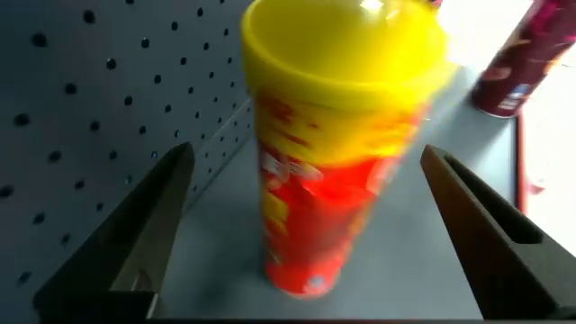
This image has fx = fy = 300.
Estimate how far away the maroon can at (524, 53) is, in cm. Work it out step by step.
True span ~ 5.5 cm
Opposite edges: (506, 40), (548, 70)
Span in pixels = sqrt((548 - 506)**2 + (70 - 40)**2) = 52 px
Depth = focal length * true span / span in pixels = 300 * 5.5 / 52 = 31.7 cm
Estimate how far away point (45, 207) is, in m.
0.158
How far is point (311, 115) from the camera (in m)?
0.093
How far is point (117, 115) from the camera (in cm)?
17.9
